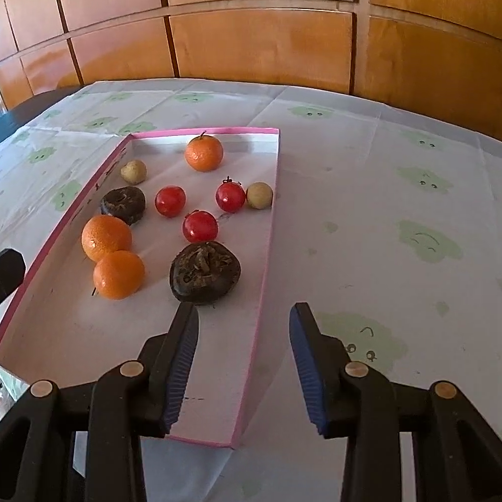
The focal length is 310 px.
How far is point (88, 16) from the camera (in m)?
0.561
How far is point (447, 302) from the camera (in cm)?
19.8
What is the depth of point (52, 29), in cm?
63.0
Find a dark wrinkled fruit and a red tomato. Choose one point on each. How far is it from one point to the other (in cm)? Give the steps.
Dark wrinkled fruit: at (204, 273), depth ≈ 19.9 cm
Red tomato: at (170, 199), depth ≈ 26.2 cm
Offset across the image ≈ 6.7 cm
Depth offset = 26.2 - 19.9 = 6.3 cm
Total distance = √(offset across the image² + depth offset²) = √(6.7² + 6.3²) = 9.2 cm
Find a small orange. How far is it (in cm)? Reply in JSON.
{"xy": [118, 277], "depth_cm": 19.9}
